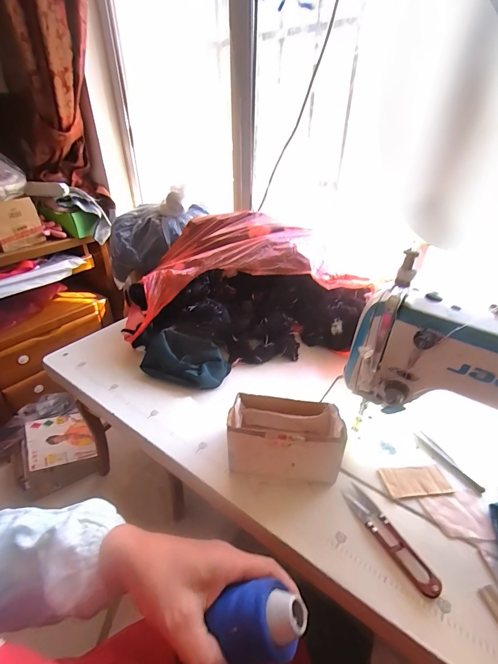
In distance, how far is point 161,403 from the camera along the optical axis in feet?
1.638

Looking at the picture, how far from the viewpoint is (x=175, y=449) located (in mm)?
430

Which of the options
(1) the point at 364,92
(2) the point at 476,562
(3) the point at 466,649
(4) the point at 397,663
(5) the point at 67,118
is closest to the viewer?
(3) the point at 466,649

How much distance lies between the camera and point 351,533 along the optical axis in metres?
0.336

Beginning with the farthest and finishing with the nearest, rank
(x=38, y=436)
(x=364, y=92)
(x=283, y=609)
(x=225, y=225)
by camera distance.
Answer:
1. (x=38, y=436)
2. (x=364, y=92)
3. (x=225, y=225)
4. (x=283, y=609)

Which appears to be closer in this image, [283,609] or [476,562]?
[283,609]

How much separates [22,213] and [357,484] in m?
1.383

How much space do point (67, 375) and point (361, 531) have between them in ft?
1.683

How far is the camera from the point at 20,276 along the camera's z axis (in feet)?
3.905

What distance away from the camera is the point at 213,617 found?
0.239 meters

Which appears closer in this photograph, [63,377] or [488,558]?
[488,558]

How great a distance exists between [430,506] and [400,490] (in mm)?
33

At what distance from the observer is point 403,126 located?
1.030m

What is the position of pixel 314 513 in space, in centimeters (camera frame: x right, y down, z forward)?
(7.4, 20.5, 35.2)

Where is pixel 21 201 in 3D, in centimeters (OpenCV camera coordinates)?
(-83.2, -47.6, 114.3)

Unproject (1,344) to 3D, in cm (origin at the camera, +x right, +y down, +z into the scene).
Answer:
(-99.8, 5.2, 125.7)

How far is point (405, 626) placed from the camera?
276 mm

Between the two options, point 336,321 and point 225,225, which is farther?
point 225,225

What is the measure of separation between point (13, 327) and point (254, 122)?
1234 mm

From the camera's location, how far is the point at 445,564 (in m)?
0.315

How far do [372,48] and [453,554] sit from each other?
111.9 cm

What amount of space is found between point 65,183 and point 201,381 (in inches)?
46.50

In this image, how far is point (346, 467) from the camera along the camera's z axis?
399 mm
